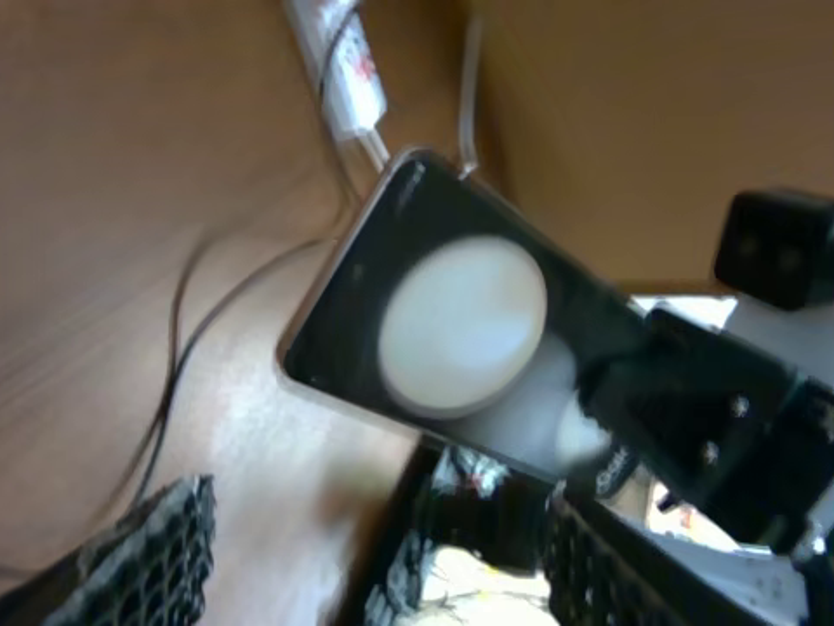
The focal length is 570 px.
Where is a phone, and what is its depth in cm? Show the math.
Pixel: (494, 364)
Edges: (426, 432), (543, 237)
Apparent span = sqrt((543 - 426)**2 + (432 - 237)**2) = 227 px
Physical span ~ 7.0 cm
Depth = focal length * physical span / apparent span = 570 * 7.0 / 227 = 17.6 cm
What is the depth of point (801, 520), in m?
0.206
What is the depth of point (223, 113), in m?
0.413
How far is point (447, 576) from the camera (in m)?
0.591
